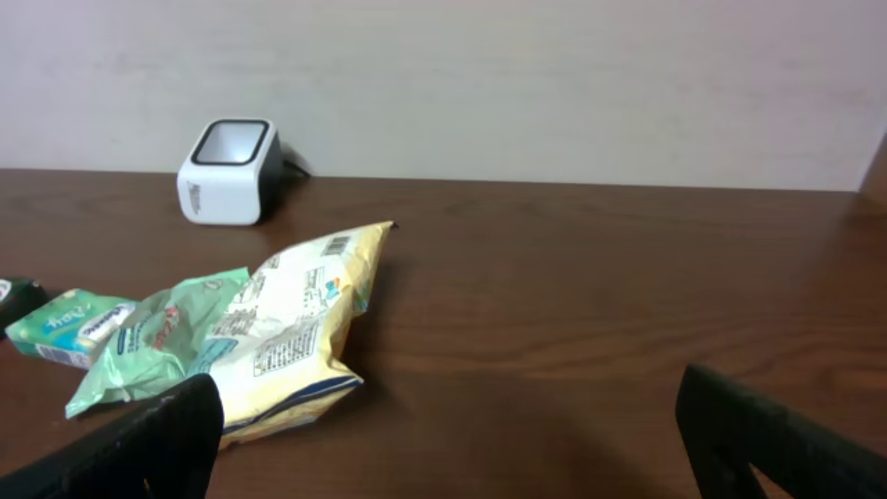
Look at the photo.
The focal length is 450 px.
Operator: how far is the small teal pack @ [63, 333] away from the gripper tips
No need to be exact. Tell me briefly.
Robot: approx 34 centimetres
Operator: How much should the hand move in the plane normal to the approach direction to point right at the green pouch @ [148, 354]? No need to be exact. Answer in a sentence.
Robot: The alignment correction needed for the green pouch @ [148, 354] in the gripper's own frame is 18 centimetres to the left and 10 centimetres down.
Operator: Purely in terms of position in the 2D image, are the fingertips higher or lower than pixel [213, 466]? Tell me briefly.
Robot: In the 2D image, the fingertips appear higher than pixel [213, 466].
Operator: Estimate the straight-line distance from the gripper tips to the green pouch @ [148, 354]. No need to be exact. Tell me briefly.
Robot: Approximately 26 centimetres.
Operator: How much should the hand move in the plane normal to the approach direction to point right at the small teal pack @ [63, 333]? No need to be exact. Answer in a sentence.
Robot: It's 26 centimetres to the left and 11 centimetres down in the gripper's frame.
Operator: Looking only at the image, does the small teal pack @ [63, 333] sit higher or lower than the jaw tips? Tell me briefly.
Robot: In the image, the small teal pack @ [63, 333] appears higher than the jaw tips.
